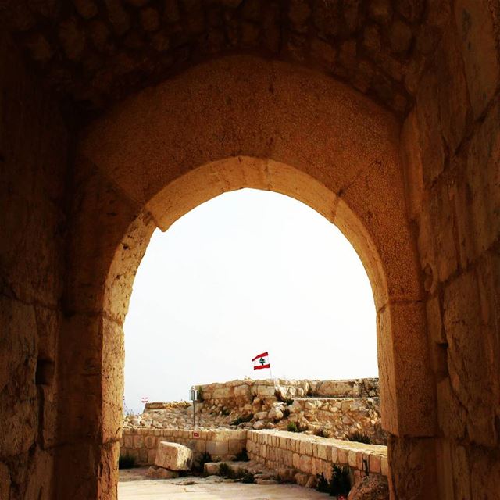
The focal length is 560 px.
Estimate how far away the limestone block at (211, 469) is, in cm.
980.5
